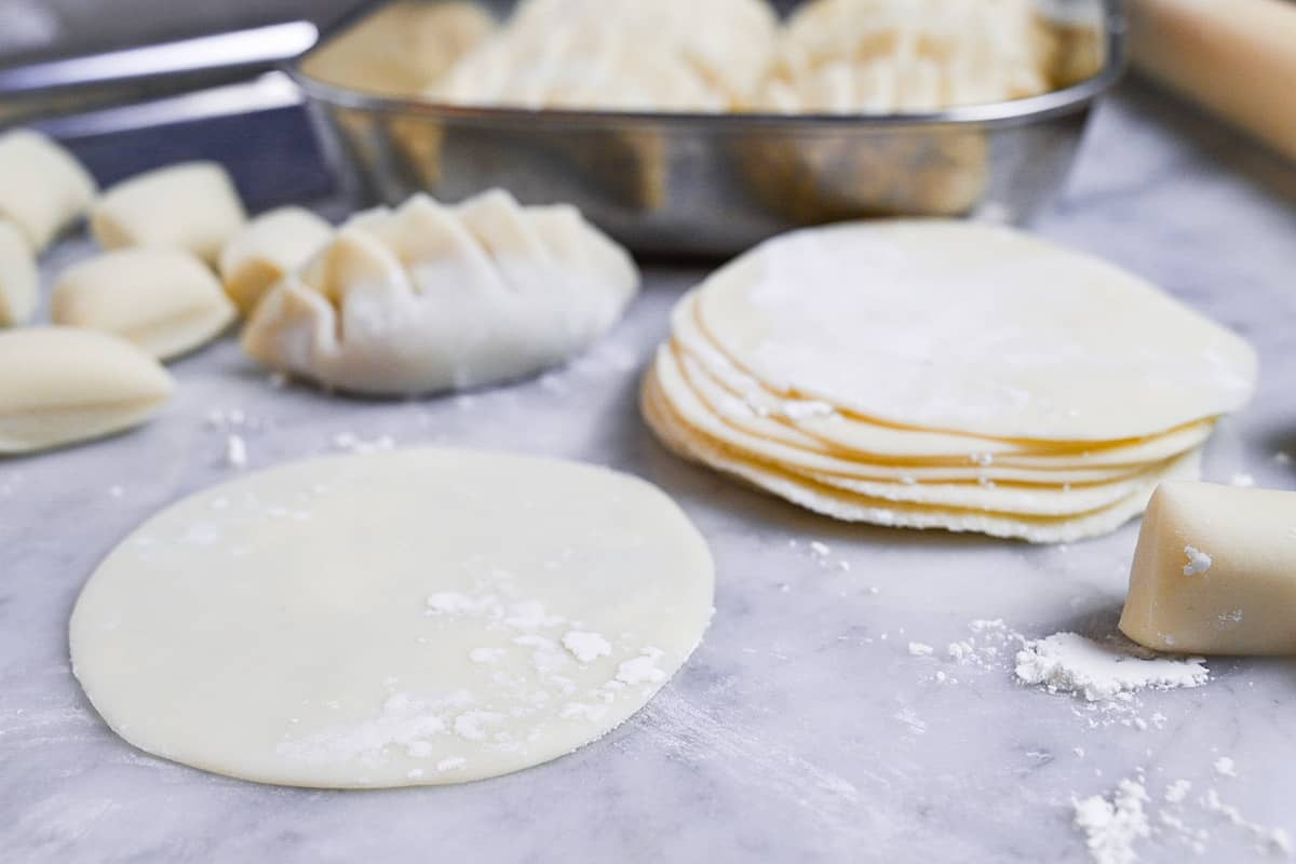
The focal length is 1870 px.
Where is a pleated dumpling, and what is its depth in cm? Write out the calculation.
Location: (446, 299)
Endpoints: (244, 335), (633, 265)
Apparent size = √((633 - 244)² + (335 - 265)²) = 395 px
Actual size ≈ 7.3 cm
Depth = focal length · actual size / apparent size = 1870 · 7.3 / 395 = 34.6 cm
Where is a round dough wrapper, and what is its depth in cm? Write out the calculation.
Location: (391, 616)
Endpoints: (76, 651), (713, 584)
Apparent size = √((713 - 76)² + (651 - 584)²) = 641 px
Actual size ≈ 9.6 cm
Depth = focal length · actual size / apparent size = 1870 · 9.6 / 641 = 28.0 cm
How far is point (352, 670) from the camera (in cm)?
26.9
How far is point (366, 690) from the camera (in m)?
0.266
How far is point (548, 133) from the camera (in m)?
0.375
